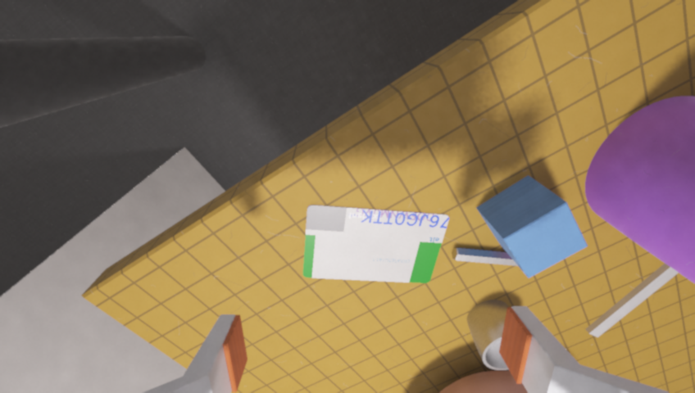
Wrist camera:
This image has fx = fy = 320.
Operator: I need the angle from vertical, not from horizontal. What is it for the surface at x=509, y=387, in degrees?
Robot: 22
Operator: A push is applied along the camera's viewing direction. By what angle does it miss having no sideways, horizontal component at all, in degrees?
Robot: 27
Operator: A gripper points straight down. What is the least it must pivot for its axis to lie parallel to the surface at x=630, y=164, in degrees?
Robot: 2
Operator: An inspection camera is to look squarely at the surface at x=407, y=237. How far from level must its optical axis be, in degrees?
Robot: 90
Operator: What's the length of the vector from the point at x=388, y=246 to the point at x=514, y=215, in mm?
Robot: 74
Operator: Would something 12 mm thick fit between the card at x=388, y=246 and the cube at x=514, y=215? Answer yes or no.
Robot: yes
